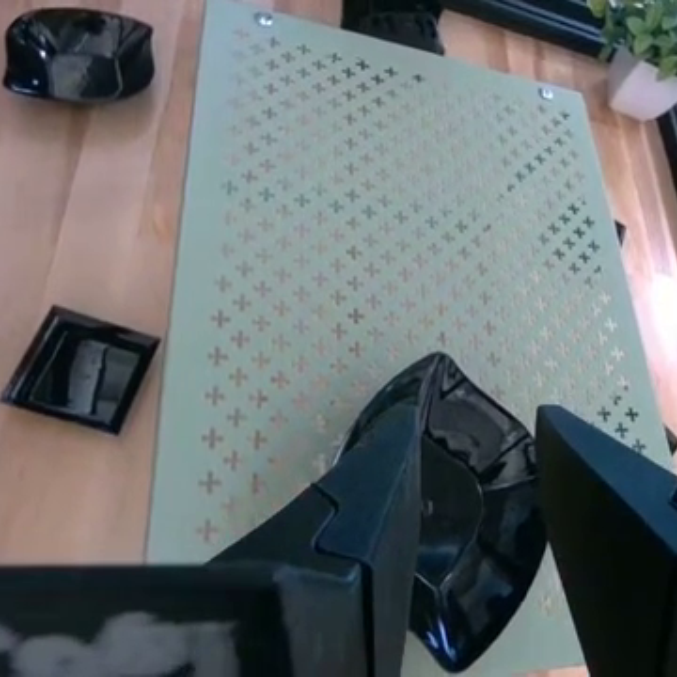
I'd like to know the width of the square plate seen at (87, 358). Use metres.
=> 0.061 m
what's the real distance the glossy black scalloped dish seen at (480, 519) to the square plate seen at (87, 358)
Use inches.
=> 10.1 in
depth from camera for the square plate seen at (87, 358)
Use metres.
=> 0.351 m
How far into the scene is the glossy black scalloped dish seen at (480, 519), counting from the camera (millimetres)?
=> 222 mm
